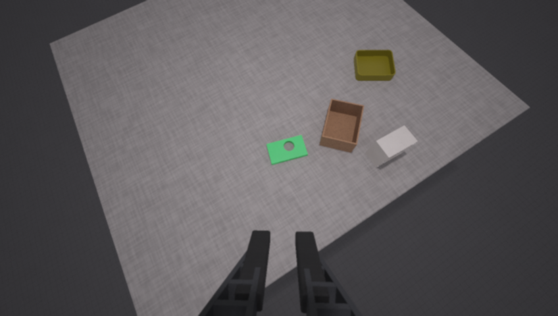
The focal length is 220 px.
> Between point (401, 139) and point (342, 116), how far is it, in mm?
about 131 millimetres
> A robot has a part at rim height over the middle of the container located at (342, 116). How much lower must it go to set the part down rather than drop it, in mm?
about 42 millimetres
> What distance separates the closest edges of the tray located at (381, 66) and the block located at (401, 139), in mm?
about 146 millimetres
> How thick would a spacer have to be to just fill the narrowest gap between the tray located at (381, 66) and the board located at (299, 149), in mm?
about 193 millimetres
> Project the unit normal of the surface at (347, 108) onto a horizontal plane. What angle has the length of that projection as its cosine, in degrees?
about 0 deg
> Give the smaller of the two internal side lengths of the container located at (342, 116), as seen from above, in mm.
about 62 millimetres
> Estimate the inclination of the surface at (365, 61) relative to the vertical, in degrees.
about 90 deg
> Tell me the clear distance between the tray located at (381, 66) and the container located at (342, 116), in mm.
about 93 millimetres
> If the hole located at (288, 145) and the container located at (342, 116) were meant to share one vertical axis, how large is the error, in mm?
about 113 millimetres
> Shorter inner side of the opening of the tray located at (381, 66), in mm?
about 68 millimetres
